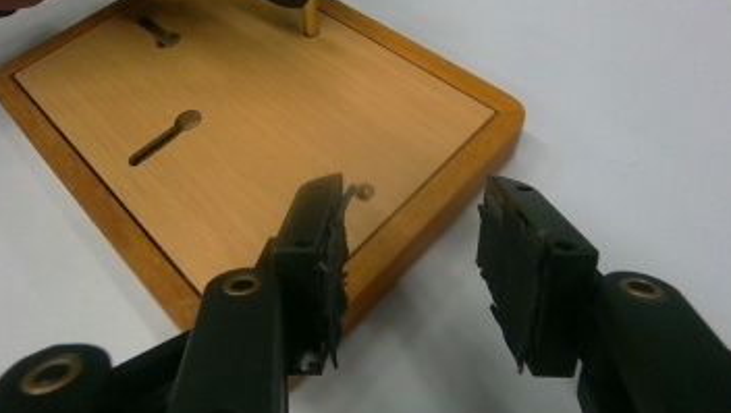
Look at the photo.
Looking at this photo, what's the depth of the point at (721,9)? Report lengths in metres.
0.19 metres

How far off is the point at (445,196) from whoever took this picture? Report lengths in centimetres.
13 centimetres

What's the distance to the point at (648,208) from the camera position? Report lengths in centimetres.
14 centimetres

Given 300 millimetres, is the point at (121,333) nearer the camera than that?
yes

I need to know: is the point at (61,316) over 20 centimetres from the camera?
no

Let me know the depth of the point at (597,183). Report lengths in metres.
0.15 metres

